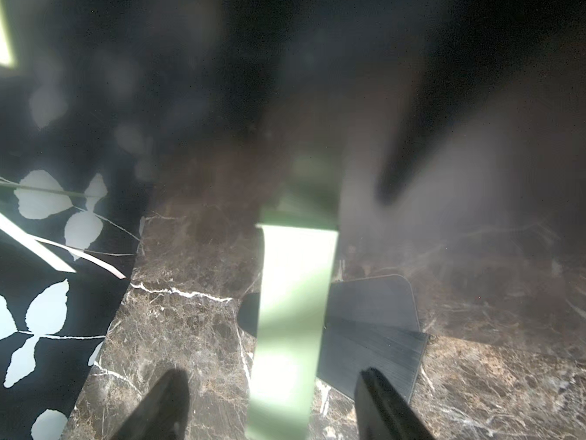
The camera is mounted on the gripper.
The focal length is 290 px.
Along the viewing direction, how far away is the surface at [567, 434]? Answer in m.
0.301 m
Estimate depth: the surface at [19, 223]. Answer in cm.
48.7 cm
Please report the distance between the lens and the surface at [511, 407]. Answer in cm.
32.2 cm
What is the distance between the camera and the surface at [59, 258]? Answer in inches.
21.5 in
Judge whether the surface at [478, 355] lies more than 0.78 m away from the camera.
no
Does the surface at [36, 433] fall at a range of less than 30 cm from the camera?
no
